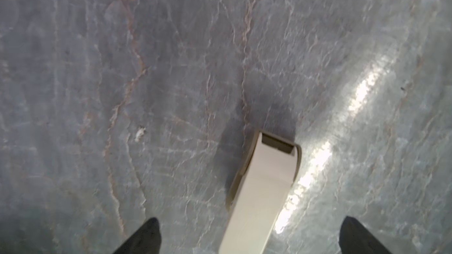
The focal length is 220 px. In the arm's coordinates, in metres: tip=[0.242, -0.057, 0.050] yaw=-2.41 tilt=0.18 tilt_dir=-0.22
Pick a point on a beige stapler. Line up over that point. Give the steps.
Beige stapler: pixel (260, 198)
Where the gripper would land: (254, 210)
Error right in the picture ≈ 0.003 m
Error up in the picture ≈ 0.007 m
Picture right, in the arm's axes = (cos(yaw), sin(yaw)) = (cos(-2.41), sin(-2.41)) = (-0.744, -0.668)
Picture up, in the arm's axes = (-sin(yaw), cos(yaw)) = (0.668, -0.744)
Move = error right × picture right + error up × picture up = 0.003 × (-0.744, -0.668) + 0.007 × (0.668, -0.744) = (0.002, -0.007) m
Goal = tip + move = (0.242, -0.057) + (0.002, -0.007) = (0.244, -0.064) m
Length of the move = √(0.002² + (-0.007)²) = 0.007 m
Lined up before the move (within 0.02 m)? 0.007 < 0.02, so yes
